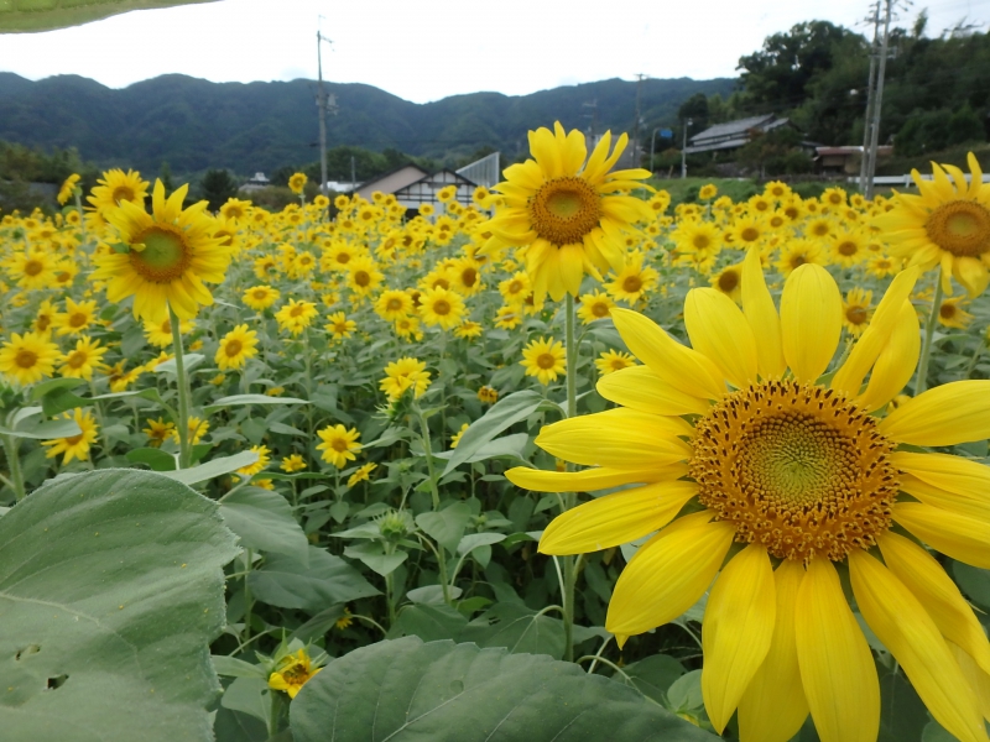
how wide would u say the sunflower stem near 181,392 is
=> Roughly 0.012 m
